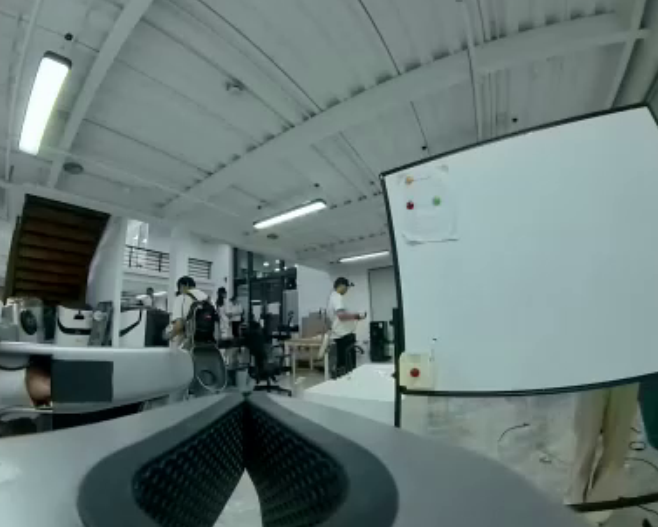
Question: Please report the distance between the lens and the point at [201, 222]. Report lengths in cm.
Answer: 338.9 centimeters

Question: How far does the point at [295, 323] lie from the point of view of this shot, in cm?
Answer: 425.3 centimeters

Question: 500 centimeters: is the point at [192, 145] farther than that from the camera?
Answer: No

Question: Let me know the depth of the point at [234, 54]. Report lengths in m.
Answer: 1.398 meters

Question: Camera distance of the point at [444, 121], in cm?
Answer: 228.9 centimeters

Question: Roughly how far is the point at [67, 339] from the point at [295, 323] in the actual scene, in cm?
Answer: 337.5 centimeters

